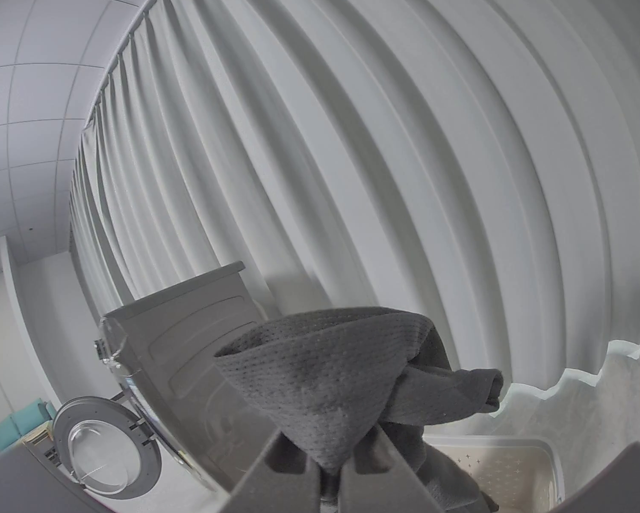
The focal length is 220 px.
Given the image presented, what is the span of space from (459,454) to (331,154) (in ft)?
2.62

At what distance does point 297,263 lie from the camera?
0.83m

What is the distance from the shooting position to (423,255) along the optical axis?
62.7 cm

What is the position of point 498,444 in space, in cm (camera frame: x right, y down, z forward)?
(31.2, 32.4, 23.7)

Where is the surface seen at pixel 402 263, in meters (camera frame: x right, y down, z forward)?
(0.228, 0.018, 0.597)

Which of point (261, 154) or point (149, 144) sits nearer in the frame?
point (261, 154)

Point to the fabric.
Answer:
[340, 370]

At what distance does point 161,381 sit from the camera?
35.7cm

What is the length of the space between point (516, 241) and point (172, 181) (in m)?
1.40

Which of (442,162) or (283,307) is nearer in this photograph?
(442,162)

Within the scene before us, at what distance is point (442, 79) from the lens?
432 millimetres

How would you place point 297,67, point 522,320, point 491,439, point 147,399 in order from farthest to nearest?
point 297,67, point 522,320, point 147,399, point 491,439

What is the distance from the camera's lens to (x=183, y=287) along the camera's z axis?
482 millimetres

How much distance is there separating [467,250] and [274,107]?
29.93 inches

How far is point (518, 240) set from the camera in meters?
0.46

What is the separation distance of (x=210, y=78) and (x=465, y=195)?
1.09 m

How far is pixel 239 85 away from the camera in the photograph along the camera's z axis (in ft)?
2.19

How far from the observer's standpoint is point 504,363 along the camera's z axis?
0.54 metres
